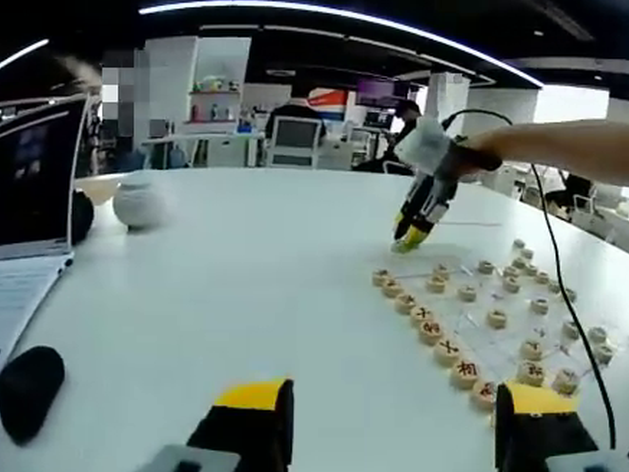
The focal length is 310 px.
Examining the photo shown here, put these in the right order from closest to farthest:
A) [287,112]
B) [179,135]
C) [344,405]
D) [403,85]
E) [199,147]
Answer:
[344,405] < [287,112] < [403,85] < [179,135] < [199,147]

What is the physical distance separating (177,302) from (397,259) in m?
0.31

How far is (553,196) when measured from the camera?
3.17 meters

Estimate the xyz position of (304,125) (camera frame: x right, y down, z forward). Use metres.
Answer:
(-0.125, -1.001, 2.669)

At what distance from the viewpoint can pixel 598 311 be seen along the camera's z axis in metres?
0.29

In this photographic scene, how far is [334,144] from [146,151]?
245.9 cm

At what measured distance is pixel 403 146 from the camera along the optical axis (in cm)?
40.6

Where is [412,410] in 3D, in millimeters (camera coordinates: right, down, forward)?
(67, 132, 192)

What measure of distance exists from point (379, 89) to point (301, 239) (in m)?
3.10

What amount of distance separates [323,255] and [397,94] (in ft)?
10.16

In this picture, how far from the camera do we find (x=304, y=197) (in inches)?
29.47

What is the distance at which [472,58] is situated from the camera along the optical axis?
168.94 inches

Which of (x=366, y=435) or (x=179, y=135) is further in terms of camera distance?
(x=179, y=135)

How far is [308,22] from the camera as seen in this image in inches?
159.64

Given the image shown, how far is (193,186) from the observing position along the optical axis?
801mm

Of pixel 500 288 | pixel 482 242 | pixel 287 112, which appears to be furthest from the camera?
pixel 287 112

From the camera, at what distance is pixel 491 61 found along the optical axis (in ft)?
12.00

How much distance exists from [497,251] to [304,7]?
411.0 cm

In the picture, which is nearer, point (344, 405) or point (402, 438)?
point (402, 438)

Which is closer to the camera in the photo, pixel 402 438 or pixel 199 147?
pixel 402 438

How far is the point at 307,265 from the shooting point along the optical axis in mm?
414

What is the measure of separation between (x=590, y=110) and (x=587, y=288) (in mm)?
4959

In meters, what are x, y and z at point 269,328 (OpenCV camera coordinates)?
(-0.046, 0.088, 0.284)
